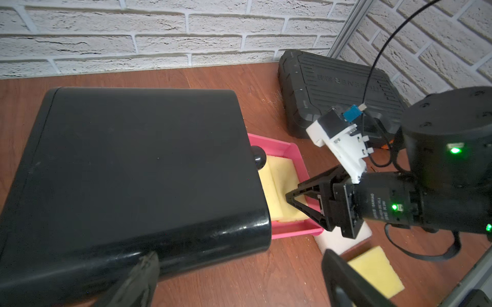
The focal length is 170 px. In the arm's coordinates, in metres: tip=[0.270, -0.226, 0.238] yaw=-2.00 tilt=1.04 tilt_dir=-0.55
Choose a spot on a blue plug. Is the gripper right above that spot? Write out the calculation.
Blue plug: at (351, 111)
Going straight down, the gripper lands at: (228, 261)
Offset right in the image ≈ 0.154 m
Offset up in the image ≈ 0.162 m
Image right, in the arm's axes = (cos(yaw), sin(yaw)) = (cos(-2.00), sin(-2.00)) = (-0.416, -0.909)
Image up, in the arm's axes = (-sin(yaw), cos(yaw)) = (0.909, -0.416)
Move = offset right · image right + offset up · image up = 0.154 · (-0.416, -0.909) + 0.162 · (0.909, -0.416) = (0.083, -0.207) m
Goal = tip + move = (0.270, -0.226) + (0.083, -0.207) = (0.353, -0.433) m
Distance to move = √(0.083² + (-0.207)²) = 0.223 m
Lined up (within 0.02 m)? 0.223 ≥ 0.02, so no
